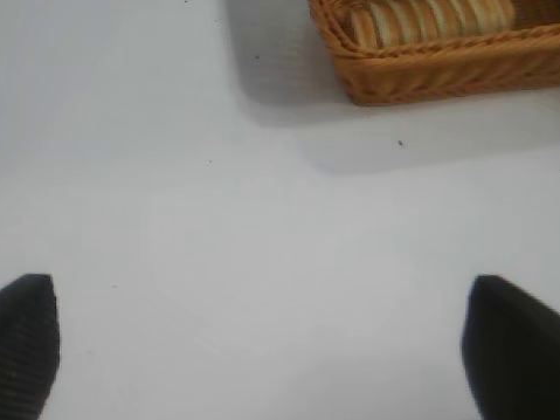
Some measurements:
> Which is farther from the spot the photo was taken from, the point at <95, 29> or the point at <304, 401>?
the point at <95, 29>
> Determine the distance from the long bread located at <429, 14> to the point at <407, 150>.
10.8 centimetres
> From where this photo was taken, how far away is the long bread located at <429, 14>?
44.4 centimetres
> how far the point at <66, 296> from the basket located at <447, 74>
28.2 centimetres
